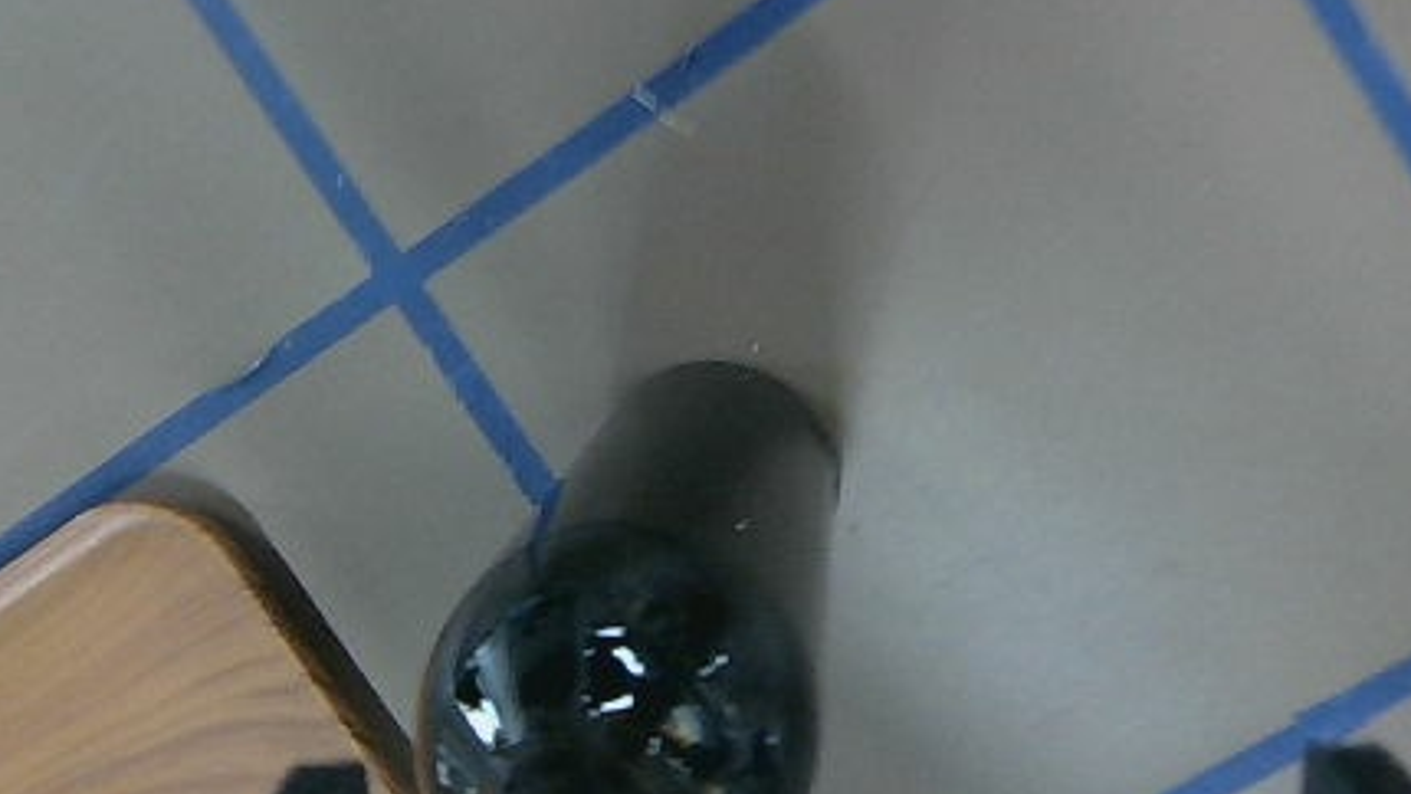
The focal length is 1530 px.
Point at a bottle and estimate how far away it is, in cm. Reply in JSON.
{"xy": [615, 749], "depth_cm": 24.1}
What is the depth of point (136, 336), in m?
0.439
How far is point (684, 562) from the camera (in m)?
0.268
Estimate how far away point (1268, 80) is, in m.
0.388
